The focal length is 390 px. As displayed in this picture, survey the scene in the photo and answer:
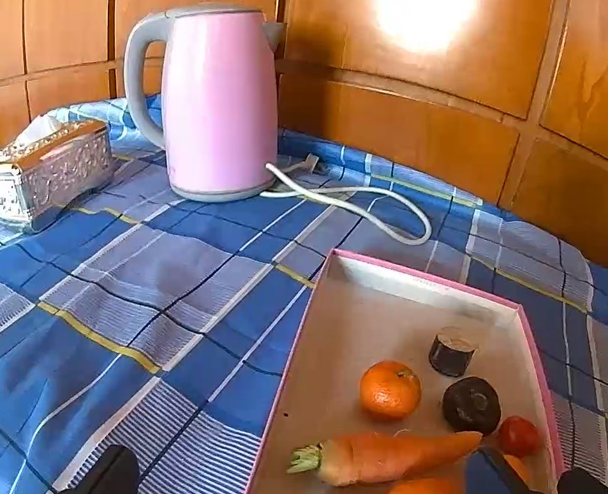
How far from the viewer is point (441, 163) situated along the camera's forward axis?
54.8 cm

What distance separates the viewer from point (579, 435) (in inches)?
9.17

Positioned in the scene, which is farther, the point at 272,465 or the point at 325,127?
the point at 325,127

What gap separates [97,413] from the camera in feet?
0.68

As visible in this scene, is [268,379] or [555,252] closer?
[268,379]

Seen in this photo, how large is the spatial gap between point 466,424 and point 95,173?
0.53 metres

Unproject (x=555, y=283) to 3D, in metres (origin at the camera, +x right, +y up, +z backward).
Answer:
(0.308, -0.029, -0.410)

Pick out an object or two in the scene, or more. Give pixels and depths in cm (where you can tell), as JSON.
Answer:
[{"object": "white cord", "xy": [406, 237]}, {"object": "pink electric kettle", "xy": [219, 99], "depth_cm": 41.8}, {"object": "carrot", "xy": [388, 456], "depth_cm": 18.1}, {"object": "small red tomato", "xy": [519, 435], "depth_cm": 20.8}, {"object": "pink-rimmed tray", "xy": [298, 348], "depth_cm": 24.8}, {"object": "silver tissue box", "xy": [46, 175], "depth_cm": 40.3}]

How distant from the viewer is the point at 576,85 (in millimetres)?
407

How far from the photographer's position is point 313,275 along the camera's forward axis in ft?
1.18

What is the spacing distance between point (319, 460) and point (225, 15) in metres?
0.43

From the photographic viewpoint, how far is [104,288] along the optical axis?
1.048 feet

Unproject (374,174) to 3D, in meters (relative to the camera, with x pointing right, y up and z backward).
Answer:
(0.104, 0.112, -0.581)

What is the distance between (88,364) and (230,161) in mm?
290

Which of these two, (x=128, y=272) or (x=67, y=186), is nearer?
(x=128, y=272)

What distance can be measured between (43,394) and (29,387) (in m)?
0.02

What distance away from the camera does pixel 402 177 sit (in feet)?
1.86

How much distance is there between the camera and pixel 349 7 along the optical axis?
1.624ft
